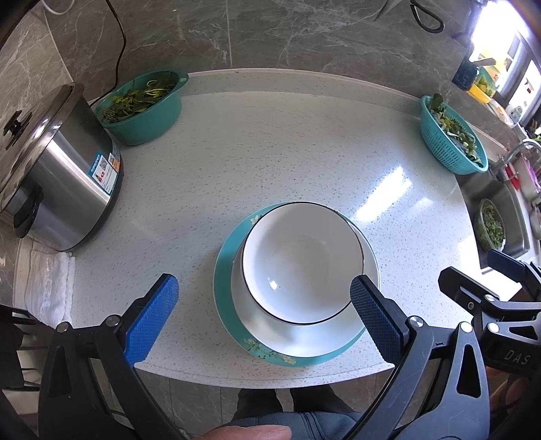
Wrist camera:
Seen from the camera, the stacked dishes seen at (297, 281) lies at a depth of 8 in.
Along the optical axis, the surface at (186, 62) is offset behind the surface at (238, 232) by 4 in.
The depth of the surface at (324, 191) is 13 in.
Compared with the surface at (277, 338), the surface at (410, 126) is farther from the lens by 10 in.
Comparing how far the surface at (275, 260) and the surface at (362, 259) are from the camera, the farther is the surface at (275, 260).
